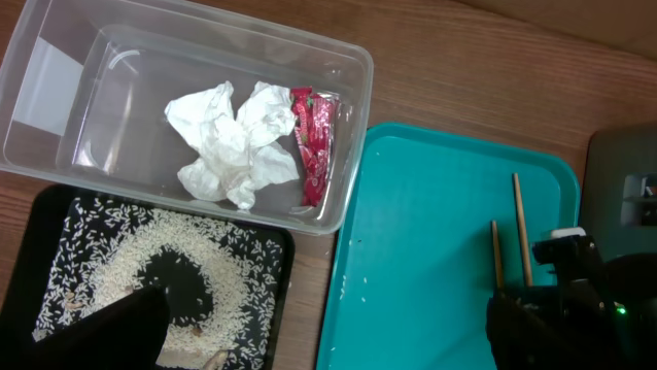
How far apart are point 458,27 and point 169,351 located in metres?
0.542

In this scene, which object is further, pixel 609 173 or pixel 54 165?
pixel 609 173

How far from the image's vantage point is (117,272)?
37.0 centimetres

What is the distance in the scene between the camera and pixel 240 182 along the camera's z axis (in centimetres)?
35.5

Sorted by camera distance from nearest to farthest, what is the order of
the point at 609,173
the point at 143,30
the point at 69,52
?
the point at 69,52 → the point at 143,30 → the point at 609,173

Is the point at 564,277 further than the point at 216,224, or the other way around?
the point at 216,224

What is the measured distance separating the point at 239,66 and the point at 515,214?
397 mm

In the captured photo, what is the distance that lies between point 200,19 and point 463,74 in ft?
1.087

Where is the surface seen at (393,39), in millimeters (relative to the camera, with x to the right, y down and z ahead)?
(86, -192, 441)

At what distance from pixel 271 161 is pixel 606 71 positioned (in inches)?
19.35

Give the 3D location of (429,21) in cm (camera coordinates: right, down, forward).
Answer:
(13.7, -22.1, 45.0)

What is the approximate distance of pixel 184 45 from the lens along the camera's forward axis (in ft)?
1.292

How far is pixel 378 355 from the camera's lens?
39.4 cm

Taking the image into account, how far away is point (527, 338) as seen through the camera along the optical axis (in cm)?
7.7

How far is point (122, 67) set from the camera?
39.0cm

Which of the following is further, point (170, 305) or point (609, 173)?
point (609, 173)

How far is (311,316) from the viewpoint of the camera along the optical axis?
39.2 centimetres

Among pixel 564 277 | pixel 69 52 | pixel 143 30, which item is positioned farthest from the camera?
pixel 143 30

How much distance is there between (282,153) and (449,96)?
236mm

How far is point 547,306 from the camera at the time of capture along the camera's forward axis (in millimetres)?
328

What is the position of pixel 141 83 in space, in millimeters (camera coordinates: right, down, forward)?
(-221, -119, 393)

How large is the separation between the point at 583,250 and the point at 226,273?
36.5 centimetres

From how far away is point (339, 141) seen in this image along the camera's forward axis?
15.33 inches
